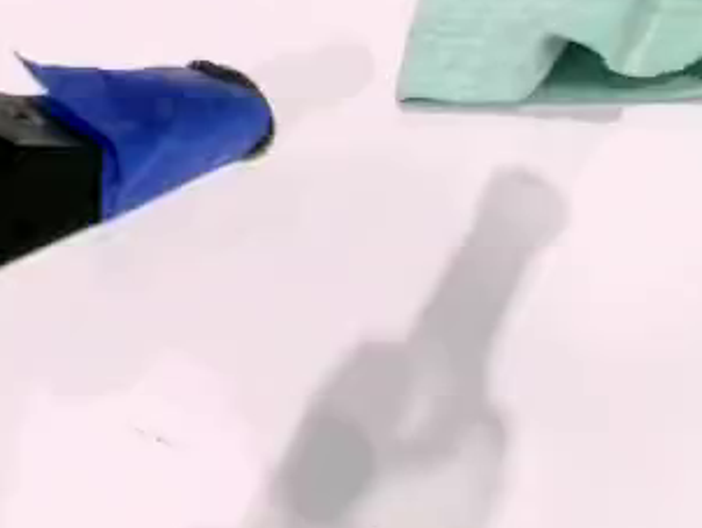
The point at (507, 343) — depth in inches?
6.8
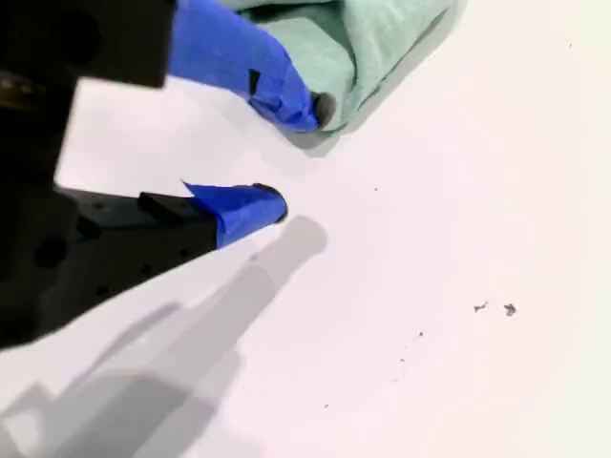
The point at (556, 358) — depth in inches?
4.2
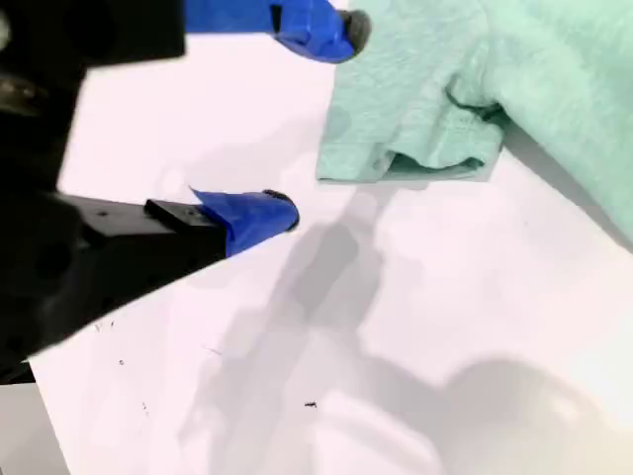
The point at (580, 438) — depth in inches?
4.2
